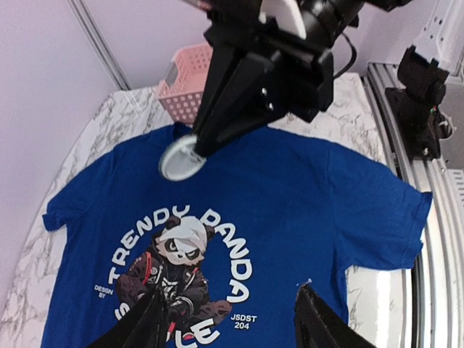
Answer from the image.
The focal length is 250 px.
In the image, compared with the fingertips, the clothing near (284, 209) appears higher.
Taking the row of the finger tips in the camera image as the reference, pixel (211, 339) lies below it.
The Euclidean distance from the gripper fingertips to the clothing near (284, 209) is 0.256 m.
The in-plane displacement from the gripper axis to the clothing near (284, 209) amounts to 0.075 m to the right and 0.105 m down.
